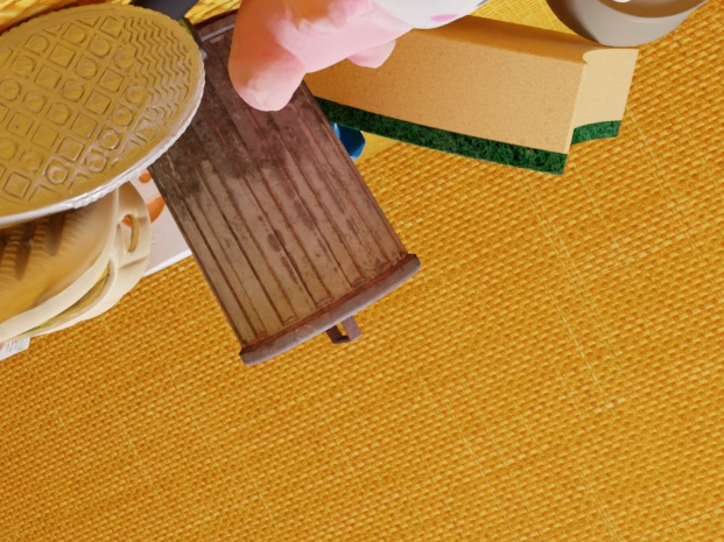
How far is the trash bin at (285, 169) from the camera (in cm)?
69.4
